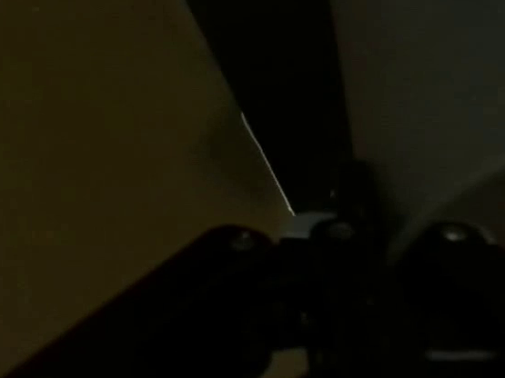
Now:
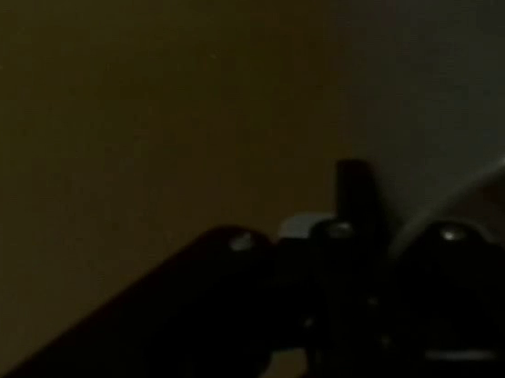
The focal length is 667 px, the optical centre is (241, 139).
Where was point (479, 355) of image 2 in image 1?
on the gripper
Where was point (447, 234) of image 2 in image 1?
on the gripper
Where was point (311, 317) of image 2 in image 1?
on the gripper
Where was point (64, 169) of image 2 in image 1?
out of view
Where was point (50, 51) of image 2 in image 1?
out of view
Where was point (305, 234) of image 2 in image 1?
on the gripper
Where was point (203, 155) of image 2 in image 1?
[50, 121]
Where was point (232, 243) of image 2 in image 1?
on the gripper
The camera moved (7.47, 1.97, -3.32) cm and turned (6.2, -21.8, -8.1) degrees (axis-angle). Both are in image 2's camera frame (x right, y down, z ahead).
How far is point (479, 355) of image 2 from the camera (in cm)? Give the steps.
Same point in image 1: it moves with the camera, so can't triangulate
Estimated depth ~ 9.8 cm
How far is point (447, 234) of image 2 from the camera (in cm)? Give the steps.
Same point in image 1: it moves with the camera, so can't triangulate
Estimated depth ~ 12.7 cm
